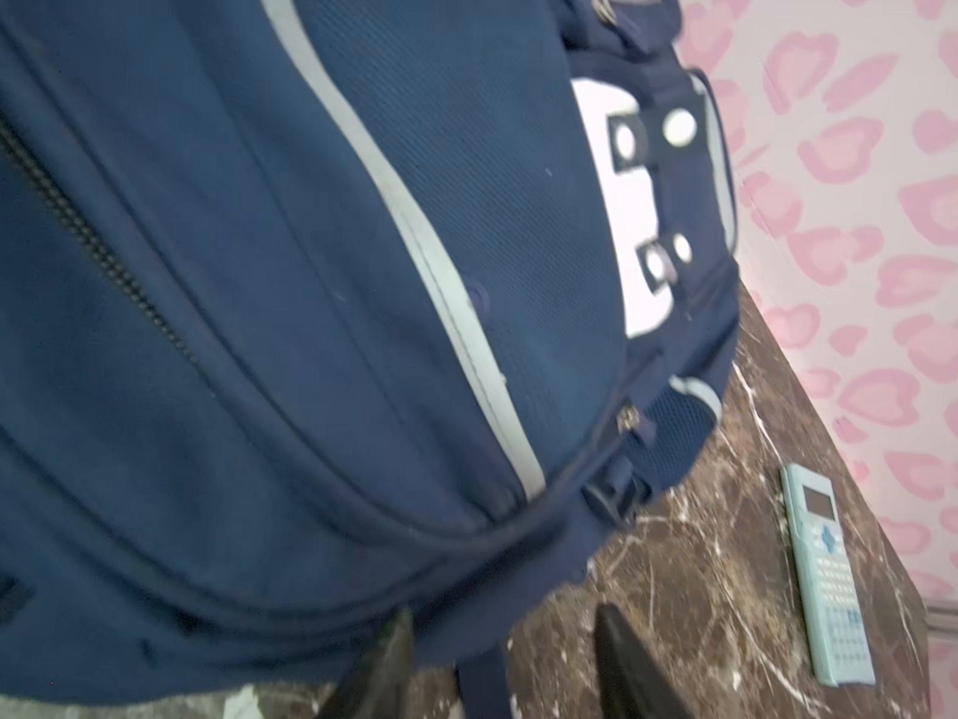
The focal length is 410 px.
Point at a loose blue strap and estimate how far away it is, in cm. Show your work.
Location: (481, 683)
Edge pixels: (458, 694), (508, 684)
Size in the image = √((508 - 458)² + (694 - 684)²) = 51 px
Real size ≈ 2.3 cm
Depth = focal length · real size / size in the image = 410 · 2.3 / 51 = 18.5 cm
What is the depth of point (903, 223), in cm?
40.5
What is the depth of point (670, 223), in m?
0.20
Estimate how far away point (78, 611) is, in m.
0.09
